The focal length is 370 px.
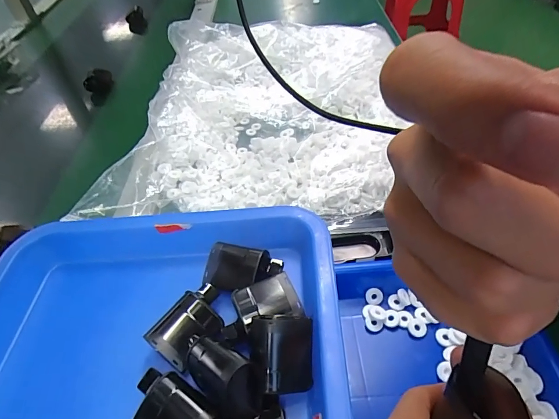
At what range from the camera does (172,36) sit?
58.9 centimetres

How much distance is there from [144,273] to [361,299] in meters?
0.180

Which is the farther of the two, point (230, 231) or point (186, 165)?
point (186, 165)

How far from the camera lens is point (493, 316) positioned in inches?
4.00

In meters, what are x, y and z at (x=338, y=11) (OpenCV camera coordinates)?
(0.134, -0.454, 0.844)

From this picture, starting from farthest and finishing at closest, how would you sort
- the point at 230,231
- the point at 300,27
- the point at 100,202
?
the point at 300,27
the point at 100,202
the point at 230,231

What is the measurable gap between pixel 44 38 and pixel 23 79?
0.773ft

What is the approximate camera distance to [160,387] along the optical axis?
0.215 m

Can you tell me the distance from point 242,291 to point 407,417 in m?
0.132

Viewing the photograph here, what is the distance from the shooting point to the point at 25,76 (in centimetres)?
75.9

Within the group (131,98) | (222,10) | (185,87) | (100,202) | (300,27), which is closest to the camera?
(100,202)

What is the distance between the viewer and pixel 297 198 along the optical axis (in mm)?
363

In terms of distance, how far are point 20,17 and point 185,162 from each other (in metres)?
0.835

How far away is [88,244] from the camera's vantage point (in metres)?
0.307

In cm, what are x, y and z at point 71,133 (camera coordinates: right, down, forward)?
(-57.2, -21.0, 101.7)

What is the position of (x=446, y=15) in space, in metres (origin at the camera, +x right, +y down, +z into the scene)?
(0.998, -1.160, 2.201)

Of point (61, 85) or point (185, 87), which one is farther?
point (61, 85)

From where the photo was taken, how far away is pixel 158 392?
0.213 m

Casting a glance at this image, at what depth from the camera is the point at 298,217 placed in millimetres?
289

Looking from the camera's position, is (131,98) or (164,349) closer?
(164,349)

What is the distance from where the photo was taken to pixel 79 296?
30.1 centimetres

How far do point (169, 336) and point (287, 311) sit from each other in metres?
0.077

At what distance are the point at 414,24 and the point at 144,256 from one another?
7.824 feet
